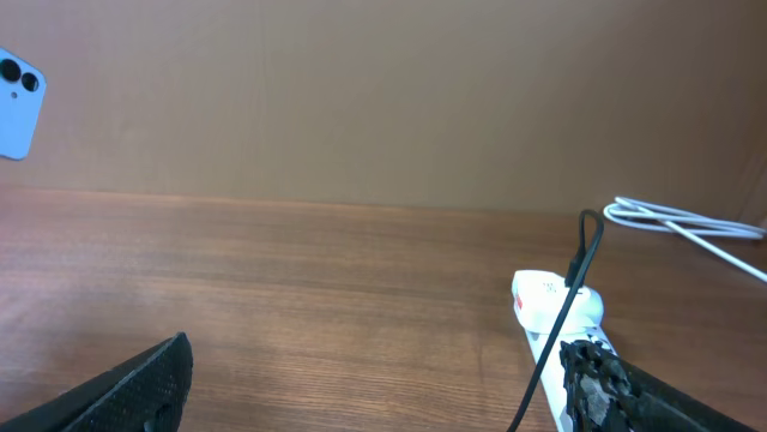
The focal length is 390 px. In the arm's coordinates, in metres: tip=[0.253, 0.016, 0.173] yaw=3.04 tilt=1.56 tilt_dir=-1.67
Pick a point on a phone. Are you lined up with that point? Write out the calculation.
Phone: pixel (22, 79)
Spot straight below the gripper: below the image
Offset right in the image ≈ -0.254 m
Offset up in the image ≈ 0.210 m
Image right, in the arm's axes = (cos(yaw), sin(yaw)) = (cos(3.04), sin(3.04)) = (-0.995, 0.101)
Image up, in the arm's axes = (-sin(yaw), cos(yaw)) = (-0.101, -0.995)
Move = offset right * image right + offset up * image up = -0.254 * (-0.995, 0.101) + 0.210 * (-0.101, -0.995) = (0.232, -0.235) m
Goal = tip + move = (0.253, 0.016) + (0.232, -0.235) = (0.485, -0.219) m
Length of the move = sqrt(0.232^2 + (-0.235)^2) = 0.330 m
Lined up (within 0.02 m)? 0.330 >= 0.02, so no
